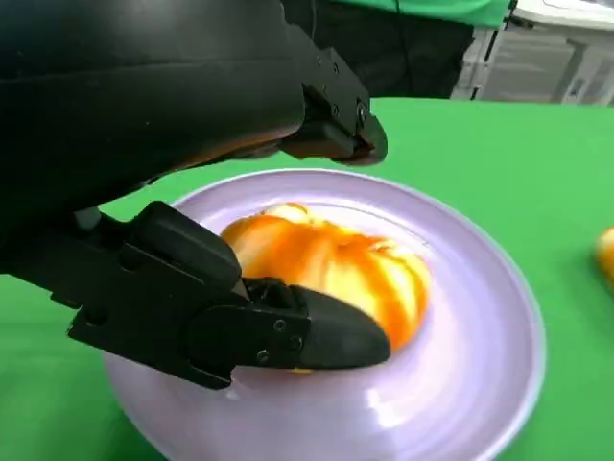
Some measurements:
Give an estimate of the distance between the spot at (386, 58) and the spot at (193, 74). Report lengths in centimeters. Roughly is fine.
~88 centimeters.
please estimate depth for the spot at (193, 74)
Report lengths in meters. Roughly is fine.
~0.06 meters.
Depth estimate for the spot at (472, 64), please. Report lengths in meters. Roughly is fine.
~0.89 meters.
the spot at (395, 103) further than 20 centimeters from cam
Yes.
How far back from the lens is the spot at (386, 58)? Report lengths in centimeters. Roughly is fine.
~85 centimeters.
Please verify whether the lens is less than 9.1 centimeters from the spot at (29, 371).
No.
